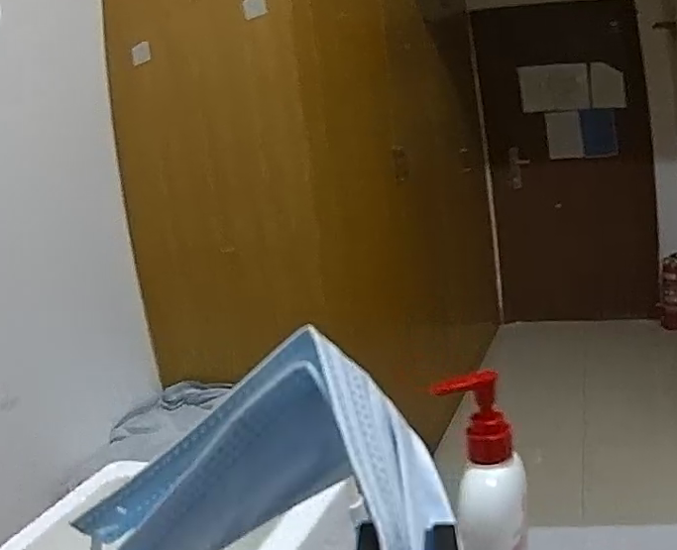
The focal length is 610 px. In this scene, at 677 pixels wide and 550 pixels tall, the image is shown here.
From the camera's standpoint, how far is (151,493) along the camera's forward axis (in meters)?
0.157

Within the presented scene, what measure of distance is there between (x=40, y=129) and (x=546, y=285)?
3123mm

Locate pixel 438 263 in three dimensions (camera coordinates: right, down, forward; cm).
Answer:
(40.8, -5.2, 247.8)

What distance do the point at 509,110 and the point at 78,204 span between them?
2.828 meters

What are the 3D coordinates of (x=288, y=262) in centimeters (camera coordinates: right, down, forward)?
(-12.2, -3.3, 149.6)

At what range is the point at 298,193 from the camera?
1451mm

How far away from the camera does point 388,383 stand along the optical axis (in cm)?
181.3

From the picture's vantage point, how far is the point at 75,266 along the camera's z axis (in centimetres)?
146.3

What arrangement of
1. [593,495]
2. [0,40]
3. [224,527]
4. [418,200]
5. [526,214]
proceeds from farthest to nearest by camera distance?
[526,214]
[418,200]
[593,495]
[0,40]
[224,527]

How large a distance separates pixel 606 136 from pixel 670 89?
51.5 centimetres

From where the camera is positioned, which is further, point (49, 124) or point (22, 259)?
point (49, 124)

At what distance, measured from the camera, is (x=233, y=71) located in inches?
56.99

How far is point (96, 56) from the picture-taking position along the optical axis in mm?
1545

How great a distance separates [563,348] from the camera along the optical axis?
3161mm

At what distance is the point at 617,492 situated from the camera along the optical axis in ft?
5.601

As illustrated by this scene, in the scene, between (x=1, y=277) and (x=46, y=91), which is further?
(x=46, y=91)

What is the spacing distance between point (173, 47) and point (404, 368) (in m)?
1.233

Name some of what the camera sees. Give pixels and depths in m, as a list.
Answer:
- pump bottle [493,494]: 0.321 m
